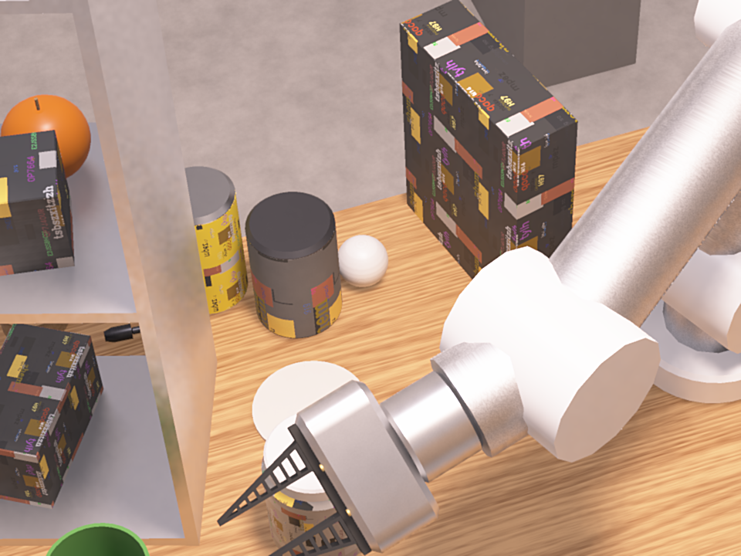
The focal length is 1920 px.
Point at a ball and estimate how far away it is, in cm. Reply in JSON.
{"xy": [363, 260], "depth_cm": 162.1}
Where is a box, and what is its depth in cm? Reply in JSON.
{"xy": [480, 140], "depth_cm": 150.8}
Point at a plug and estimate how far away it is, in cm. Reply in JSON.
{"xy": [120, 333], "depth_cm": 161.7}
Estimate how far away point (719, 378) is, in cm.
153.2
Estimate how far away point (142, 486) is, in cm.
151.7
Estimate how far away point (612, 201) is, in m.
1.288
